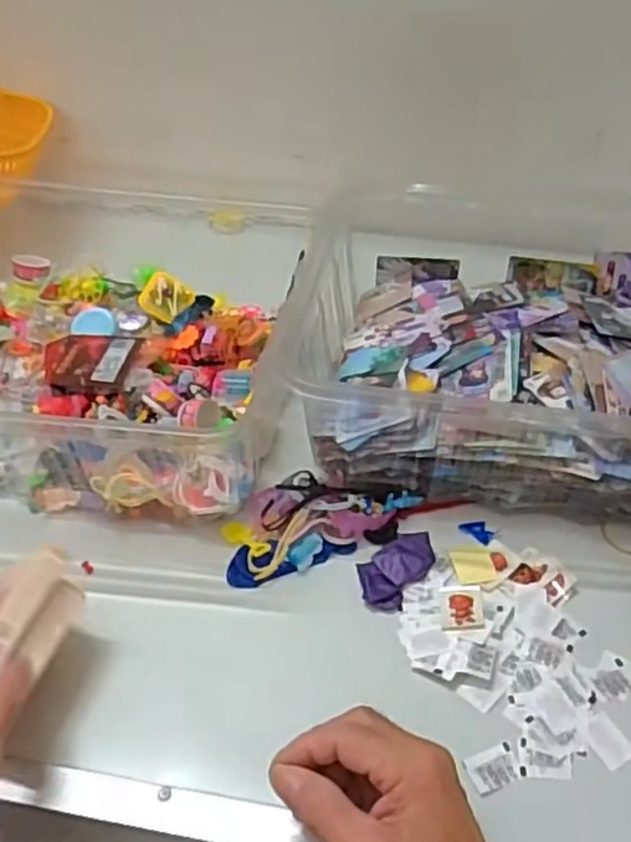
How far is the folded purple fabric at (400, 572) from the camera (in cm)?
54.4
